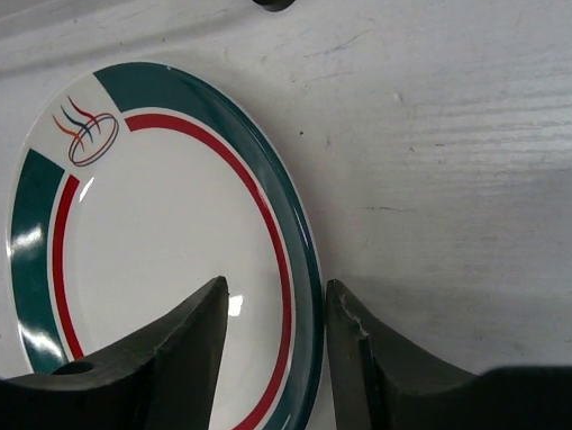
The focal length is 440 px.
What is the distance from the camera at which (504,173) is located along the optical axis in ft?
0.436

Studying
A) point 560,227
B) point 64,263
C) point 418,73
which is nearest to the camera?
point 560,227

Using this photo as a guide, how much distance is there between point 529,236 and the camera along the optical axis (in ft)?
0.421

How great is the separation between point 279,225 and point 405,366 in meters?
0.094

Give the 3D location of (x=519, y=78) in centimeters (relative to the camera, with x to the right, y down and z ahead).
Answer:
(6.9, -4.0, 13.1)

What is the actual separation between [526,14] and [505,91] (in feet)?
0.072

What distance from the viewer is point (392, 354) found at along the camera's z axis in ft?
0.270

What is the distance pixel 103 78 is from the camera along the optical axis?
0.201 m

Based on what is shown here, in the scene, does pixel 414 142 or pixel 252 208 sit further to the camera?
pixel 252 208

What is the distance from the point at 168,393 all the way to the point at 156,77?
0.141 meters

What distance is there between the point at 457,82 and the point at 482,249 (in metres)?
0.053

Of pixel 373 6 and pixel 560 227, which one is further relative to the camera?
pixel 373 6

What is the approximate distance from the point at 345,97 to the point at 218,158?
5.5 cm

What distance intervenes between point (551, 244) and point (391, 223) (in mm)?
49

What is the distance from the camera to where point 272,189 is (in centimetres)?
16.1

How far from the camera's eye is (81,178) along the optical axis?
226mm

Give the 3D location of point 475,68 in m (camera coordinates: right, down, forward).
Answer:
(0.059, -0.045, 0.137)

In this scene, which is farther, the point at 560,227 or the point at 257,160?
the point at 257,160

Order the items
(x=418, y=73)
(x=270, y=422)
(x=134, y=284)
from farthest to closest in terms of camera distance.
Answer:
(x=134, y=284)
(x=270, y=422)
(x=418, y=73)

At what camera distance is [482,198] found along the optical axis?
136 millimetres

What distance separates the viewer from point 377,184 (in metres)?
0.155

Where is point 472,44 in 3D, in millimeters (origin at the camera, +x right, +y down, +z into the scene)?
(58, -53, 137)

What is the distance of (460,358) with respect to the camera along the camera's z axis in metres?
0.142
